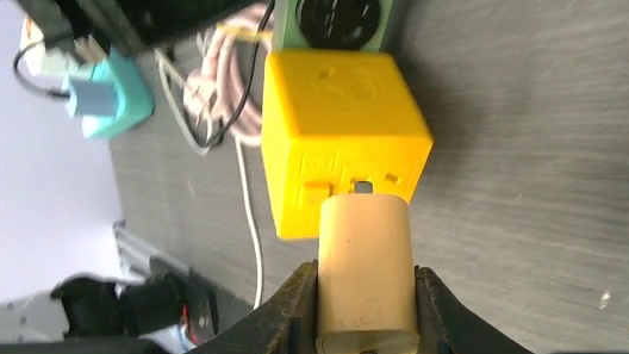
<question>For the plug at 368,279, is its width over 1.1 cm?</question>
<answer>Yep</answer>
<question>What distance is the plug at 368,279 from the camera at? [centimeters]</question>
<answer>12.3 cm</answer>
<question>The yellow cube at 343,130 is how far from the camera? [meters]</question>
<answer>0.170 m</answer>
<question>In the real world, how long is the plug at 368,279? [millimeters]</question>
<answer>44 mm</answer>
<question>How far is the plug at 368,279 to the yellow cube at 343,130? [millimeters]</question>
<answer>68 mm</answer>
